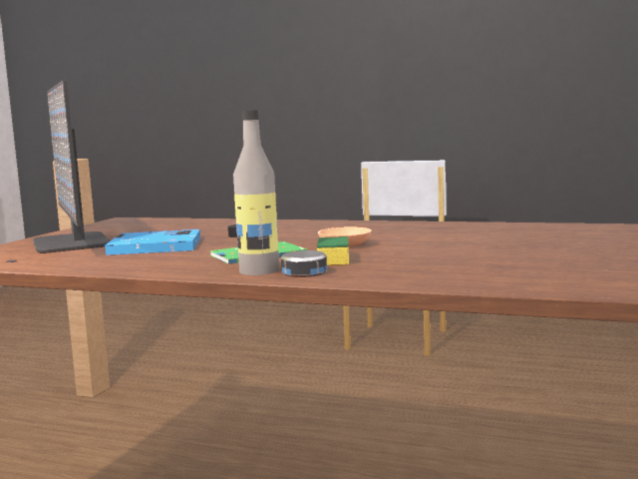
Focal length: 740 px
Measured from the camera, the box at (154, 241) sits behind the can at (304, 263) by 1.1 feet.
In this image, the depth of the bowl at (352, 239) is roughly 5.2 feet.
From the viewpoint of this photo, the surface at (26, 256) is 5.5 feet away.
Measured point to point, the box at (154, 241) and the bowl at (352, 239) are 1.5 feet apart.
